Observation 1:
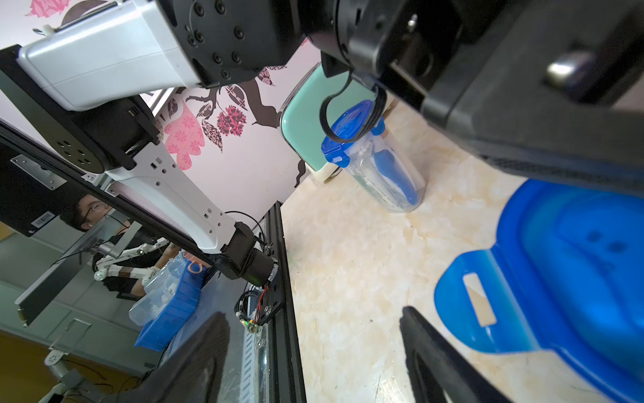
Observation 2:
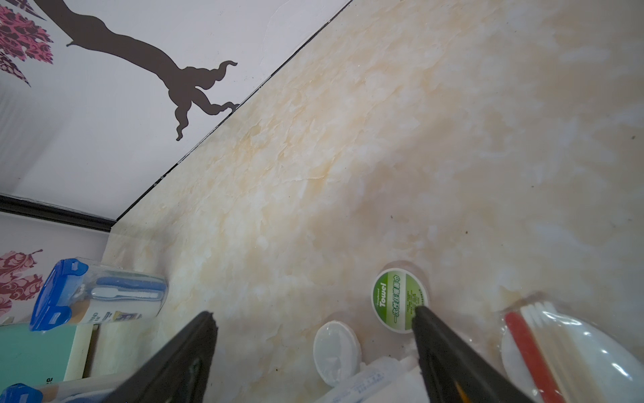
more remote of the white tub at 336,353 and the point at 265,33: The point at 265,33.
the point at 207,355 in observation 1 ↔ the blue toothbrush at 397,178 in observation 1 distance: 27.8 cm.
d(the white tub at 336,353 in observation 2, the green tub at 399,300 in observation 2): 7.4 cm.
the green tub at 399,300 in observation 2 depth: 19.4 cm.
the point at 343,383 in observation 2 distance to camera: 18.2 cm.
